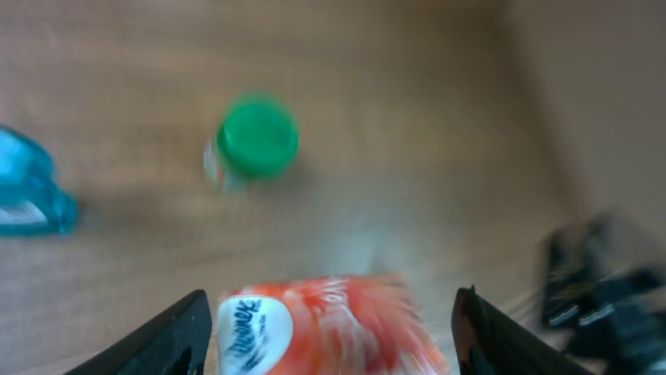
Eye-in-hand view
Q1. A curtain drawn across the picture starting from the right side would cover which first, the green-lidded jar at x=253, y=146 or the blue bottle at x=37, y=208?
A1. the green-lidded jar

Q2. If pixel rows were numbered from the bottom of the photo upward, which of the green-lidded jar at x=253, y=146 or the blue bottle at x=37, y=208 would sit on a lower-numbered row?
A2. the blue bottle

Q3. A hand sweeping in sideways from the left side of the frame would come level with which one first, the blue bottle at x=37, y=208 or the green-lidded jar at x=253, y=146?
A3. the blue bottle

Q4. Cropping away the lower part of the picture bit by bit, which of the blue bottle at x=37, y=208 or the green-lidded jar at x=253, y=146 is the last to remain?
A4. the green-lidded jar

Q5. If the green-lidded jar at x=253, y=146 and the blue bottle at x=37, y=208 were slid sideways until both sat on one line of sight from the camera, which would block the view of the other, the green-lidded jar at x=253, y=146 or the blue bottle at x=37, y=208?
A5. the blue bottle

